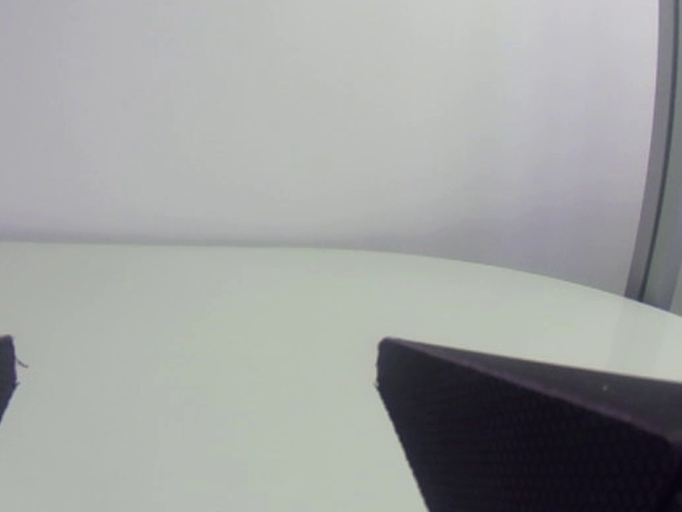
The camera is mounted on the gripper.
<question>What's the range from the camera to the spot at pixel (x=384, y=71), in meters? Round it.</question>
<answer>0.77 meters</answer>
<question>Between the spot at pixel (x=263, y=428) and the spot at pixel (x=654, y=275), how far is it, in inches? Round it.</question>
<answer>21 inches</answer>
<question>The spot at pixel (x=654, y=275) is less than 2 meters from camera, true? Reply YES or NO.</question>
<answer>YES</answer>
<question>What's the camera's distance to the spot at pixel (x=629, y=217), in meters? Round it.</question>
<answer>0.92 meters</answer>
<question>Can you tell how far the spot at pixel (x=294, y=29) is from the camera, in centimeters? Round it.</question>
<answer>73 centimeters</answer>
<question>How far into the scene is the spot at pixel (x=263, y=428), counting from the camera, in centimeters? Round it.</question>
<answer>41 centimeters</answer>
